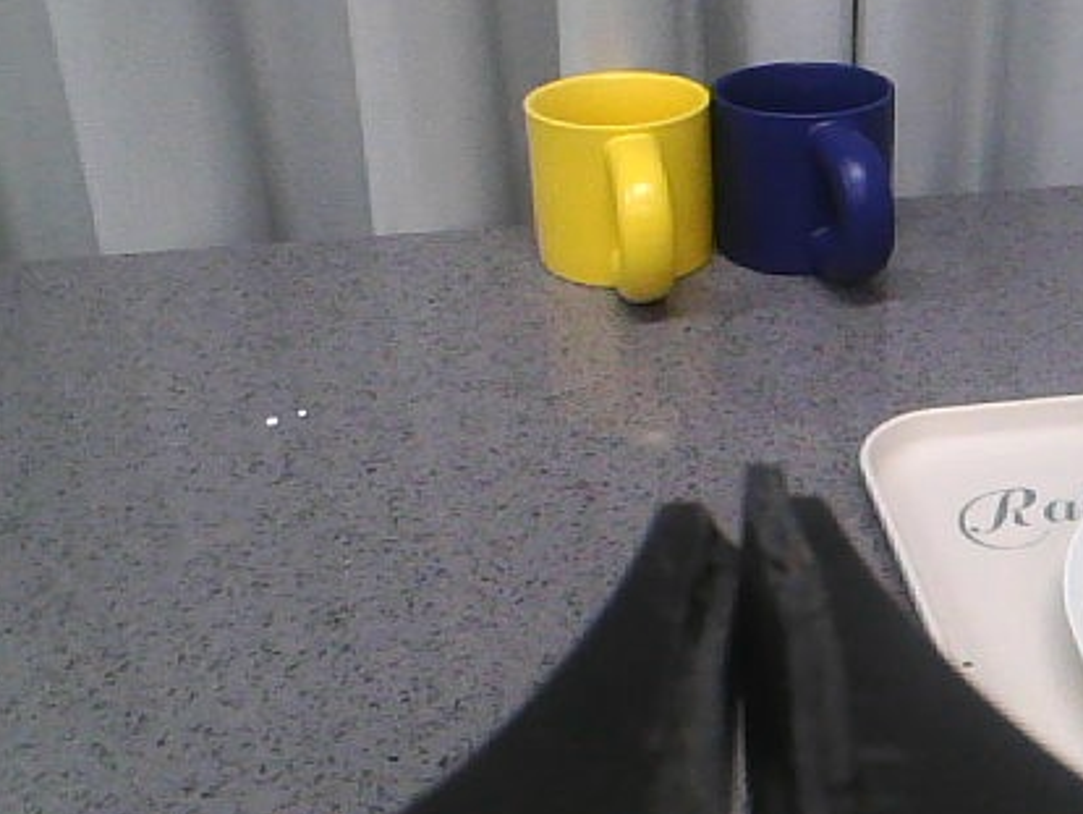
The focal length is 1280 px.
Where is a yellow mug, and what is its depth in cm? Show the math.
Pixel: (618, 140)
Endpoints: (533, 190), (710, 183)
Apparent size = √((710 - 533)² + (190 - 183)²) = 177 px
True size ≈ 8.4 cm
Distance = focal length · true size / apparent size = 1280 · 8.4 / 177 = 60.7 cm
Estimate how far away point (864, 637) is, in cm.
9.0
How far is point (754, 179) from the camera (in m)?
0.60
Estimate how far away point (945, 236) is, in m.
0.65
